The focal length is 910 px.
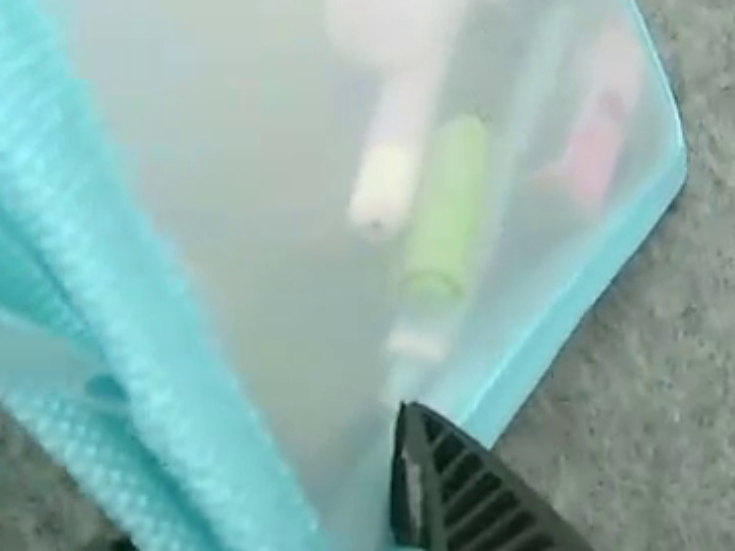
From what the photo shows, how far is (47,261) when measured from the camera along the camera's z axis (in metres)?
0.086

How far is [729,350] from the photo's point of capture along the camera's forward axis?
0.234 m

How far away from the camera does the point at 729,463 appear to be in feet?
0.745

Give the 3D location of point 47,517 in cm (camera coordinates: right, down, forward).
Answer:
(-6.7, 5.1, 19.3)

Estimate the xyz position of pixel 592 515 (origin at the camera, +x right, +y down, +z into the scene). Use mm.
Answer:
(54, 58, 217)

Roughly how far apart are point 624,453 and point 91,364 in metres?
0.164

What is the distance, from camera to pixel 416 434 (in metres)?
0.126

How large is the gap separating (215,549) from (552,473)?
0.448 ft

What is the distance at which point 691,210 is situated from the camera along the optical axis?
24.4 cm

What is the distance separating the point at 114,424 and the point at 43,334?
0.038 ft

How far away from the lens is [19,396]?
88 millimetres

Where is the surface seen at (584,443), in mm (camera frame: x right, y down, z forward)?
(53, 41, 220)

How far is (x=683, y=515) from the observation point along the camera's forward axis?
0.221 meters

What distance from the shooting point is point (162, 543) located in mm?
93

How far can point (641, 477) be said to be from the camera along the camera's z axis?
0.221 m

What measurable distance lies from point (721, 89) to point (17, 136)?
221mm
